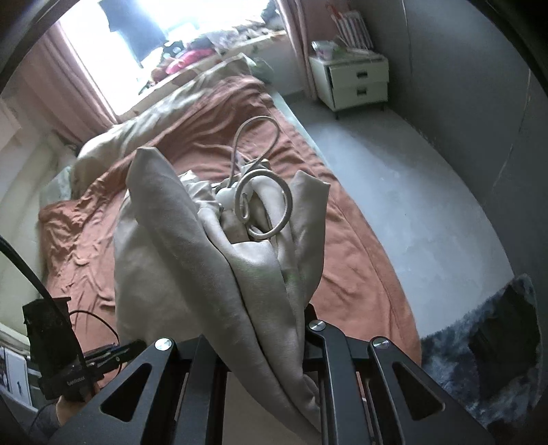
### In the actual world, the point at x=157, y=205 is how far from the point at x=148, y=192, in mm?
7

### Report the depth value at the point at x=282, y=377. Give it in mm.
67

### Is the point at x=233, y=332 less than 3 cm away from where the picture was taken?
No.

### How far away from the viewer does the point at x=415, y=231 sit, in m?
0.718

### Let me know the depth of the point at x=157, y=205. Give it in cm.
7.0

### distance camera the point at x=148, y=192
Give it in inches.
2.8

